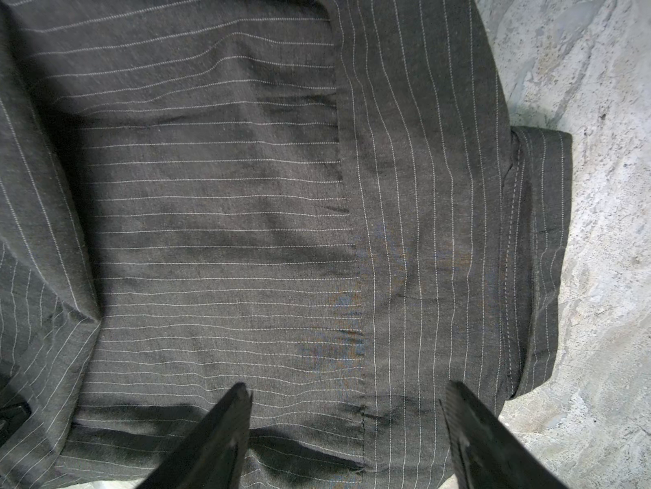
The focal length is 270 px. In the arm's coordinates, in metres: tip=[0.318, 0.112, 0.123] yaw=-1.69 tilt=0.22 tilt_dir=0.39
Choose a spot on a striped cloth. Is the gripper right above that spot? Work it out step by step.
Striped cloth: pixel (255, 196)
Where the gripper would land: (358, 267)
Offset right in the picture ≈ -0.076 m
Offset up in the picture ≈ 0.049 m
Picture right, in the arm's axes = (cos(yaw), sin(yaw)) = (cos(-1.69), sin(-1.69)) = (-0.119, -0.993)
Picture up, in the arm's axes = (-sin(yaw), cos(yaw)) = (0.993, -0.119)
Move = offset right × picture right + offset up × picture up = -0.076 × (-0.119, -0.993) + 0.049 × (0.993, -0.119) = (0.058, 0.070) m
New position = tip + move = (0.318, 0.112) + (0.058, 0.070) = (0.376, 0.182) m
Length of the move = √(0.058² + 0.070²) = 0.091 m
Lined up (within 0.02 m)? 0.091 ≥ 0.02, so no
